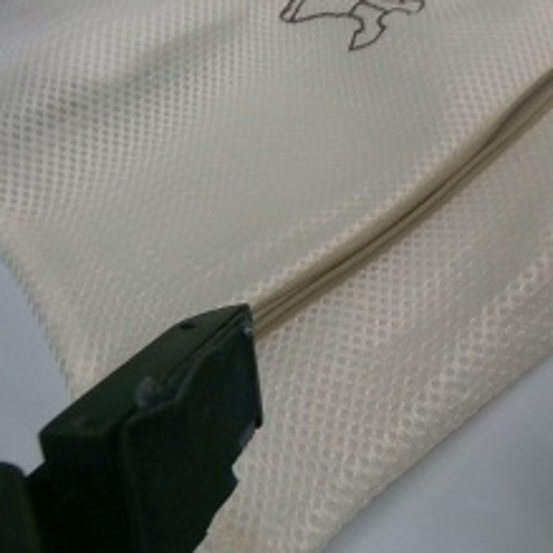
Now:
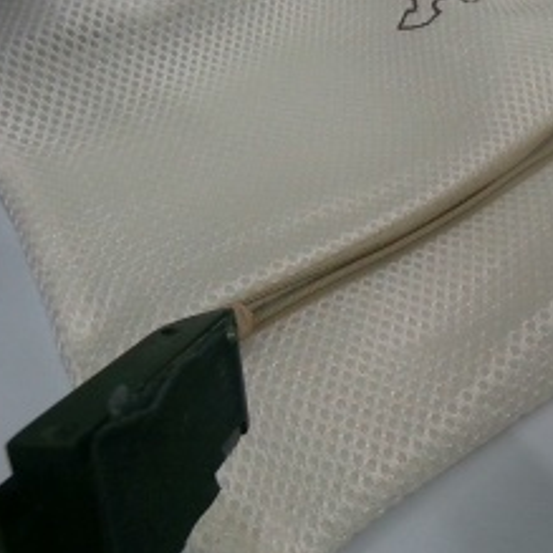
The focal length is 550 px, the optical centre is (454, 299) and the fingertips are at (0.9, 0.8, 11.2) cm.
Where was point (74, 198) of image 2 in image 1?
[71, 256]
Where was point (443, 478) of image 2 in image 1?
[422, 464]
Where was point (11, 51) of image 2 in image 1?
[1, 133]
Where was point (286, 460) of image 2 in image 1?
[274, 466]
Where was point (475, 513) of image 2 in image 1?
[455, 493]
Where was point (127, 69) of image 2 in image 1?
[106, 131]
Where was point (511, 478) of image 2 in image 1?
[492, 457]
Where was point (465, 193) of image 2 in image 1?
[424, 194]
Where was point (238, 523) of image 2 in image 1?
[237, 529]
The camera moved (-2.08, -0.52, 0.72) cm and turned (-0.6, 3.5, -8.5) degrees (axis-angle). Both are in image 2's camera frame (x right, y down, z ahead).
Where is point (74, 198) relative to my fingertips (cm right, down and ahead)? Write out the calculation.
In image 1: (71, 256)
Lens distortion: small
With the camera's turn undone = (71, 256) rotated by (0.6, -3.5, 8.5) degrees = (30, 187)
Shift in x = 30 - 74 = -44 px
Pixels from centre = 30 - 454 = -424 px
Depth = (focal length · move right - pixels from centre · move ahead) / shift = (550 · (-2.08) - (-424) · 0.72) / (-44) = (-1144 - (-305.28)) / (-44) = -838.72 / (-44) = 19.1 cm
Right of the camera ≈ -13.4 cm
Down from the camera ≈ -3.5 cm
Offset = (right, down, depth) - fingertips = (-13.4, -3.5, 19.1) - (0.9, 0.8, 11.2) = (-14.3, -4.3, 7.9) cm
If I closed now, would that point be between the fingertips? no
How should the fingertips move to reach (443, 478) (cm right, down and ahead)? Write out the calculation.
In image 1: (422, 464)
Lens distortion: small
With the camera's turn undone = (422, 464) rotated by (0.6, -3.5, 8.5) degrees = (365, 450)
Shift in x = 365 - 443 = -78 px
Pixels from centre = 365 - 454 = -89 px
Depth = (focal length · move right - pixels from centre · move ahead) / shift = (550 · (-2.08) - (-89) · 0.72) / (-78) = (-1144 - (-64.08)) / (-78) = -1079.92 / (-78) = 13.8 cm
Right of the camera = (x - centre x) · depth / focal length = (443 - 454) · 13.8 / 550 = -0.3 cm
Down from the camera = (y - centre y) · depth / focal length = (478 - 299) · 13.8 / 550 = 4.5 cm
Offset = (right, down, depth) - fingertips = (-0.3, 4.5, 13.8) - (0.9, 0.8, 11.2) = (-1.2, 3.7, 2.6) cm
If I closed now, would that point be between the fingertips? no
